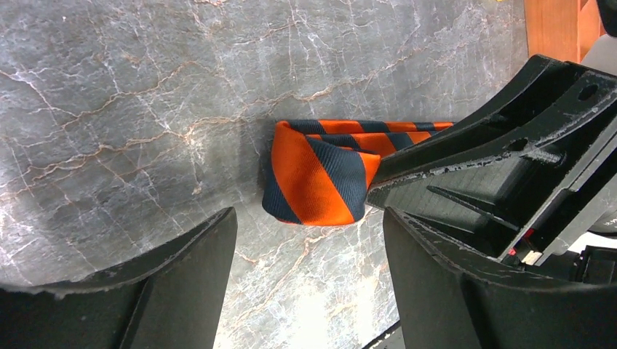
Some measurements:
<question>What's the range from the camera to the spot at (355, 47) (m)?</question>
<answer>0.201m</answer>
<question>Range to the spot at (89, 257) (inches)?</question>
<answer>5.0in</answer>
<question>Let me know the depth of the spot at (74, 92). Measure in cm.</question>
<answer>11.6cm</answer>
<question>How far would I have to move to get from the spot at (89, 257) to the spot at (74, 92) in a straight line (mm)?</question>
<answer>65mm</answer>
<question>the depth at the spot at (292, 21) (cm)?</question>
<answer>16.9cm</answer>
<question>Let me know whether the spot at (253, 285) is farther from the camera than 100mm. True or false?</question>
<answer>True</answer>
